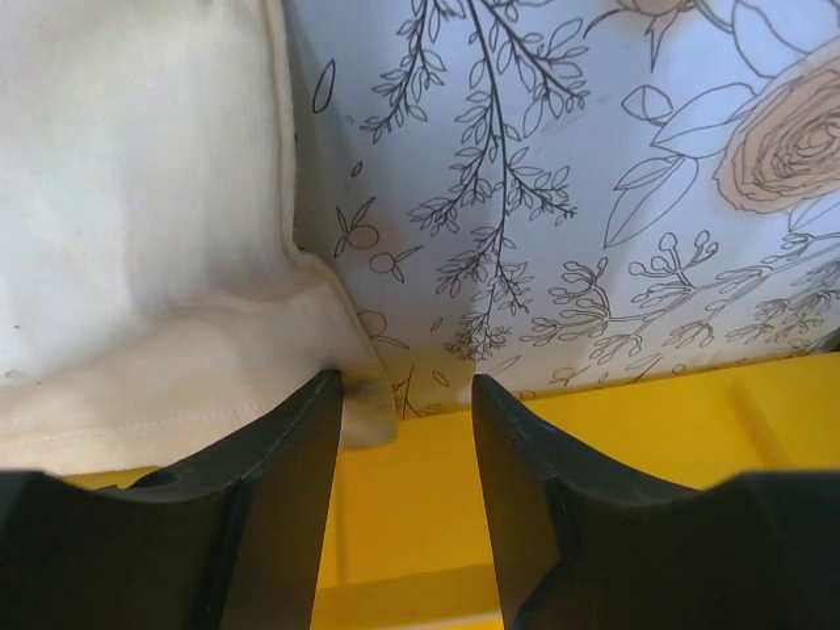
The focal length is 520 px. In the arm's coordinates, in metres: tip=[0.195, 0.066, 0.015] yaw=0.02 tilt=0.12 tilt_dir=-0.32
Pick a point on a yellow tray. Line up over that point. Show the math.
Yellow tray: pixel (407, 561)
Where the gripper would land: (403, 371)
Gap right in the picture ≈ -0.003 m
Gap up in the picture ≈ -0.019 m
Picture right, in the arm's axes = (cos(yaw), sin(yaw)) = (cos(0.02), sin(0.02)) = (1.000, 0.020)
Picture up, in the arm's axes = (-sin(yaw), cos(yaw)) = (-0.020, 1.000)
Move = gap right × picture right + gap up × picture up = -0.003 × (1.000, 0.020) + (-0.019) × (-0.020, 1.000) = (-0.003, -0.019) m
New position = tip + move = (0.195, 0.066) + (-0.003, -0.019) = (0.192, 0.047) m
Length of the move = √((-0.003)² + (-0.019)²) = 0.019 m
Lined up before moving (within 0.02 m)? 0.019 < 0.02, so yes
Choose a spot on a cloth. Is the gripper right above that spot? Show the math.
Cloth: pixel (164, 307)
Where the gripper would land: (403, 371)
Gap right in the picture ≈ -0.050 m
Gap up in the picture ≈ 0.047 m
Picture right, in the arm's axes = (cos(yaw), sin(yaw)) = (cos(0.02), sin(0.02)) = (1.000, 0.020)
Picture up, in the arm's axes = (-sin(yaw), cos(yaw)) = (-0.020, 1.000)
Move = gap right × picture right + gap up × picture up = -0.050 × (1.000, 0.020) + 0.047 × (-0.020, 1.000) = (-0.051, 0.046) m
New position = tip + move = (0.195, 0.066) + (-0.051, 0.046) = (0.144, 0.112) m
Length of the move = √((-0.051)² + 0.046²) = 0.069 m
Lined up (within 0.02 m)? 0.069 ≥ 0.02, so no
